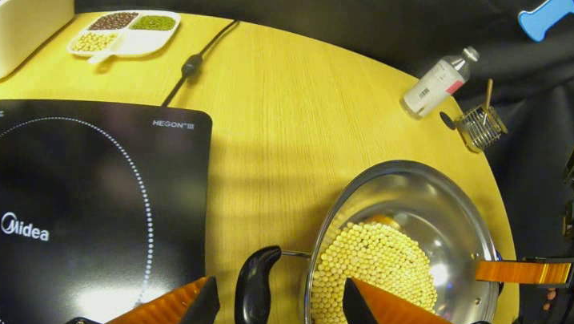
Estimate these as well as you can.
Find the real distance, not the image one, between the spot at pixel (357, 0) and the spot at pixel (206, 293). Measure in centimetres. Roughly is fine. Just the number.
51
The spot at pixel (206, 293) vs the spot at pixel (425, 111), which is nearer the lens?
spot at pixel (206, 293)
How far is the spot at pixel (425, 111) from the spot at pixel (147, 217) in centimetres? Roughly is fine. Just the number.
44
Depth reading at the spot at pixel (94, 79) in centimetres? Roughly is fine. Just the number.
23
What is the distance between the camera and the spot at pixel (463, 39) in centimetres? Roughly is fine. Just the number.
41
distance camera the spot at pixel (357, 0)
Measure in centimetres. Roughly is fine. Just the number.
36
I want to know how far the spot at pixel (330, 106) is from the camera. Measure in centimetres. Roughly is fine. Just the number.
34
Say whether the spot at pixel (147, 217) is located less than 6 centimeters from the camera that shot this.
nope
